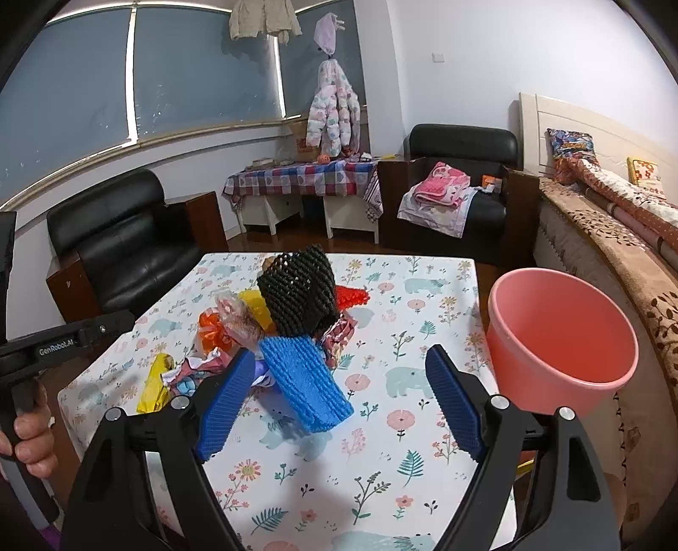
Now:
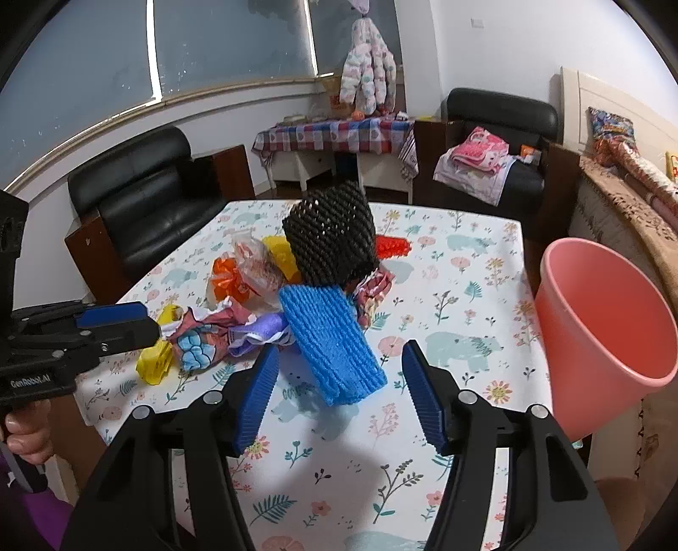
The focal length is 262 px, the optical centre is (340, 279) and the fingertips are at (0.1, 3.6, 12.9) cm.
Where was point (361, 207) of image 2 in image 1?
[323, 267]
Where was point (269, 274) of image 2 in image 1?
[249, 327]
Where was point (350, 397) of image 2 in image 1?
[324, 425]
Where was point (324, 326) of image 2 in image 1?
[298, 369]
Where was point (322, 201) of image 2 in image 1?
[290, 262]
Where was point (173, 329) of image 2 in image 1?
[173, 376]
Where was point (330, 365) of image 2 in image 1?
[305, 399]
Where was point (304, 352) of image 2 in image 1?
[283, 391]
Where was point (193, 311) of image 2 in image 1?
[188, 361]
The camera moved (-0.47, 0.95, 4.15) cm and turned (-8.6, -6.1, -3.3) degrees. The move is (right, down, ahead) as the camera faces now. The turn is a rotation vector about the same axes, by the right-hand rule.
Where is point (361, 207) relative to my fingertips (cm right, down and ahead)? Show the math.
Match in image 1: (323, 267)
Lens distortion: too large to triangulate
Depth by eye ~ 21.1 cm
Right of the camera ~ 1.8 cm
Down from the camera ~ -6.0 cm
Offset = (right, down, depth) - fingertips = (1.8, -6.0, 21.1) - (0.1, 3.6, 12.9) = (1.7, -9.6, 8.2) cm
Between the fingers? no
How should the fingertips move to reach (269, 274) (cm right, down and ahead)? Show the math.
Match in image 1: (249, 327)
Lens distortion: too large to triangulate
Depth by eye ~ 22.0 cm
Right of the camera = (x - centre x) * depth / focal length = (269 - 340) * 22.0 / 262 = -6.0 cm
Down from the camera = (y - centre y) * depth / focal length = (274 - 279) * 22.0 / 262 = -0.4 cm
Offset = (right, down, depth) - fingertips = (-6.0, -0.4, 22.0) - (0.1, 3.6, 12.9) = (-6.1, -4.0, 9.1) cm
Between the fingers? no
